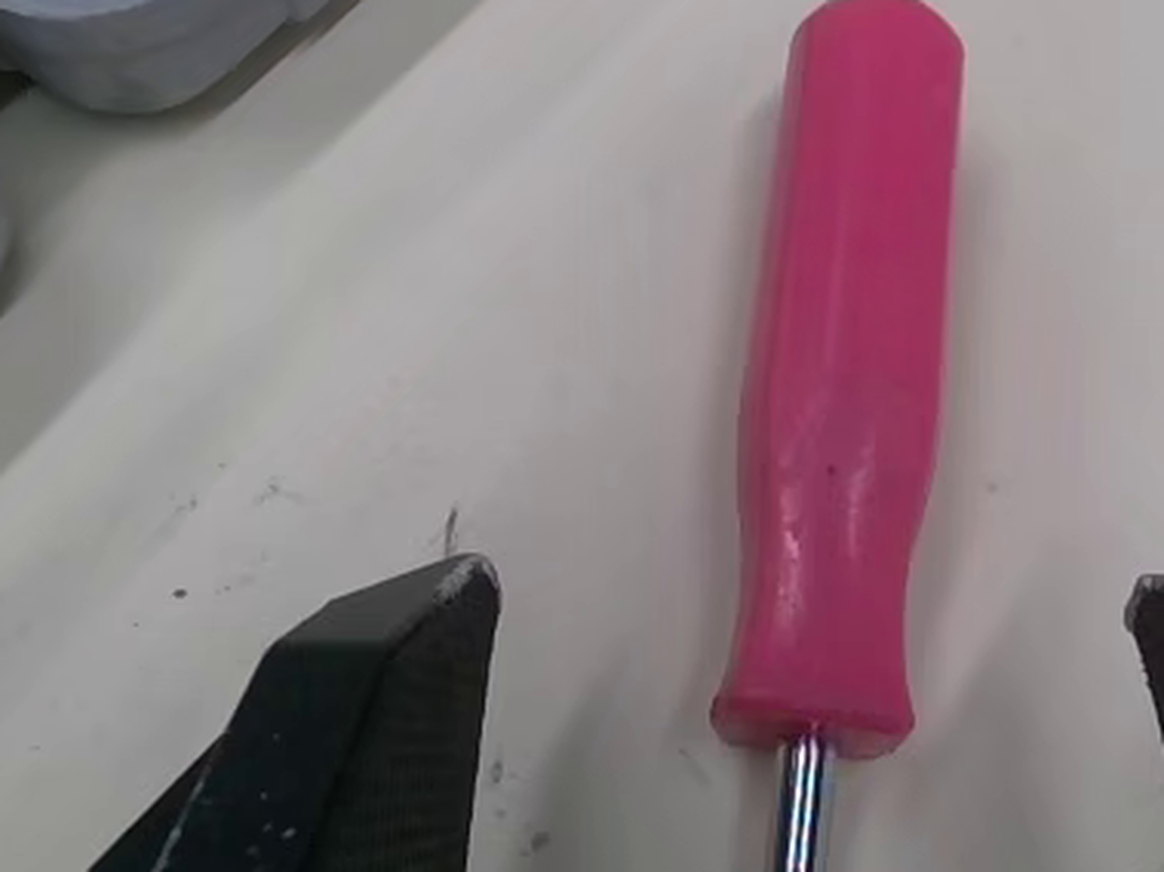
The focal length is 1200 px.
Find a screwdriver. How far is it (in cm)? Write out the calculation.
Pixel: (846, 366)
Edge pixels: (740, 614), (905, 628)
Apparent size = sqrt((905 - 740)^2 + (628 - 614)^2) = 166 px
True size ≈ 1.6 cm
Distance from the camera = focal length * true size / apparent size = 1200 * 1.6 / 166 = 11.6 cm
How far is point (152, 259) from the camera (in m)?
0.135
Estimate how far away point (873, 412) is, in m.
0.115
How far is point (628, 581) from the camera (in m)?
0.128
